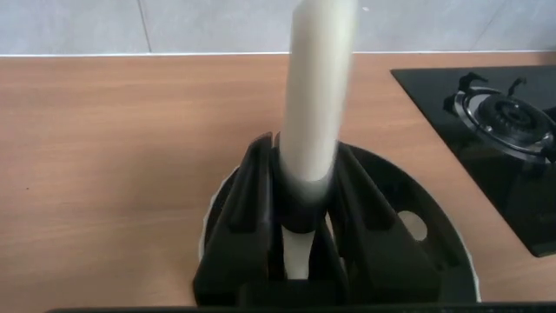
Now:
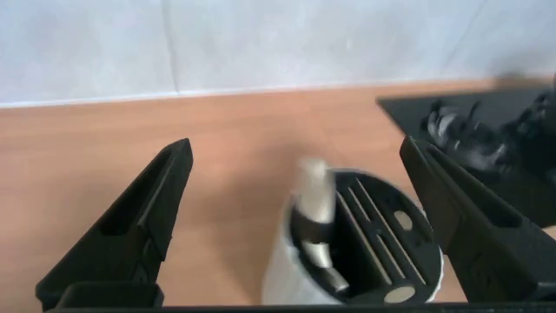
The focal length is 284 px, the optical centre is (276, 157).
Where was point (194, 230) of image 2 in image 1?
[137, 219]
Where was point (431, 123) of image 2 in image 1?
[458, 103]
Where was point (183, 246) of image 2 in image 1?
[120, 239]
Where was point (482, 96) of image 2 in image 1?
[525, 73]
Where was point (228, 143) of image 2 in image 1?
[202, 113]
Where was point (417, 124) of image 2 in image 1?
[440, 102]
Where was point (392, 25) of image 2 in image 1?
out of view
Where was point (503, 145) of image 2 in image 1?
[549, 134]
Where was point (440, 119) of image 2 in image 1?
[470, 99]
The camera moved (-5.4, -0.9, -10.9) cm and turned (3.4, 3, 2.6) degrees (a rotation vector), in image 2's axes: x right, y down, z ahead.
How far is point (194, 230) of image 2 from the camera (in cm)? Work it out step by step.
In image 1: (137, 219)
Lens distortion: small
Corrected for the turn = (137, 219) rotated by (-3.4, -3, -2.6) degrees = (119, 246)
Shift in x = 119 - 194 = -75 px
Pixels from centre = 119 - 276 = -157 px
Depth = (focal length · move right - pixels from centre · move ahead) / shift = (284 · (-5.4) - (-157) · (-10.9)) / (-75) = (-1533.6 - 1711.3) / (-75) = -3244.9 / (-75) = 43.3 cm
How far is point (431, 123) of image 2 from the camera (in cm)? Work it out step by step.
In image 1: (458, 103)
Lens distortion: small
Corrected for the turn = (458, 103) rotated by (-3.4, -3, -2.6) degrees = (434, 114)
Shift in y = 114 - 123 = -9 px, too small to triangulate
Depth by eye ≈ 68.0 cm
